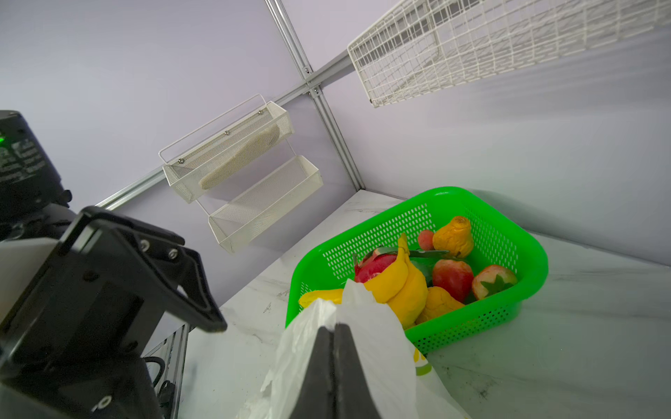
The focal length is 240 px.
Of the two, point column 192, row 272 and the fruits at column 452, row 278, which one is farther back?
fruits at column 452, row 278
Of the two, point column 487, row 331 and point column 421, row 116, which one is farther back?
point column 421, row 116
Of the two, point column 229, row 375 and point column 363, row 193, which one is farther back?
point column 363, row 193
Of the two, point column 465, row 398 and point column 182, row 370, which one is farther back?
point column 182, row 370
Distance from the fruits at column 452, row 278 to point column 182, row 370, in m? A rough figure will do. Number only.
0.65
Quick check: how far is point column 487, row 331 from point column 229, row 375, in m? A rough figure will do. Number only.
0.49
